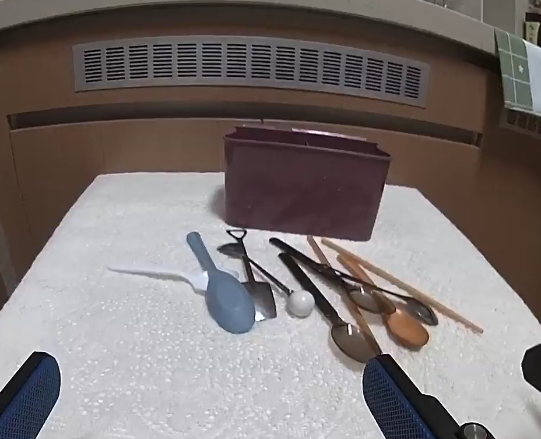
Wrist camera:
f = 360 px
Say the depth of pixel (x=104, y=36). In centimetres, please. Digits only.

45.7

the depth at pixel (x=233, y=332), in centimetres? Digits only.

26.2

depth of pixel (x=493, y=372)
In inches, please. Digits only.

9.4

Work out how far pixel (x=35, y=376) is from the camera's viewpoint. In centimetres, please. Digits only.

7.8

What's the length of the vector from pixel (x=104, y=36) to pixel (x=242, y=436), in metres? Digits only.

0.548

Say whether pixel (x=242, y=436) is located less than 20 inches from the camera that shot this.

yes

